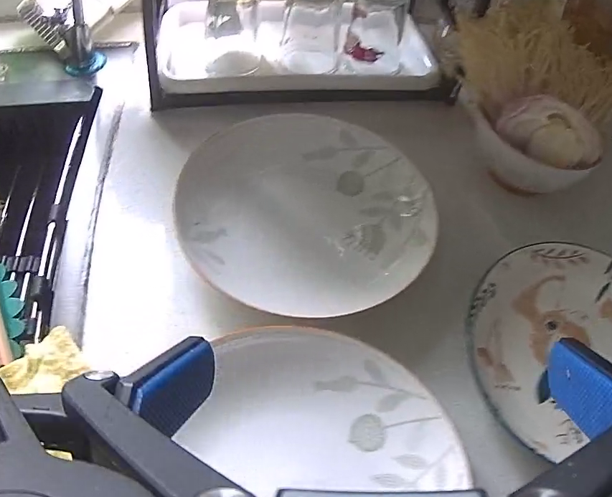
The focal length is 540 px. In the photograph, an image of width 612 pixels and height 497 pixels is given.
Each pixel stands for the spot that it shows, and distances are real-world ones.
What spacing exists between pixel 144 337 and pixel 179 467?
278 mm

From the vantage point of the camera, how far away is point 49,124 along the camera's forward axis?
1.544 feet

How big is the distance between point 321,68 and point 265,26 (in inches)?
2.76

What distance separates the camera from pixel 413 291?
1.229 feet

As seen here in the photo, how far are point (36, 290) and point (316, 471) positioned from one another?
23.3cm

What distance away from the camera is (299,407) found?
31.0 centimetres

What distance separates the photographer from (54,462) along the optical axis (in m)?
0.066

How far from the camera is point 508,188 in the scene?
44.3 centimetres

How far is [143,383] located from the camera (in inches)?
4.21

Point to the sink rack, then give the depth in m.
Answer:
[34, 181], 0.502 m

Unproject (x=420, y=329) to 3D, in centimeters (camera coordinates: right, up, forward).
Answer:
(7.6, -5.5, 35.7)

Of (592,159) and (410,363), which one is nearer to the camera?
(410,363)

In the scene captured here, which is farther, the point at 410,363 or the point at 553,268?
the point at 553,268

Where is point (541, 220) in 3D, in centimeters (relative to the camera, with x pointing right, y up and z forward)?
(20.0, 2.3, 42.9)

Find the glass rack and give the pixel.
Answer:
[298, 84]

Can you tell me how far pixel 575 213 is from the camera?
0.438 m

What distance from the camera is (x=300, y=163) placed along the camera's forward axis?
425 millimetres

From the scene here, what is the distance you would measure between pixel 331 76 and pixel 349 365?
0.280 meters

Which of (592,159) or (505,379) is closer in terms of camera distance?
(505,379)
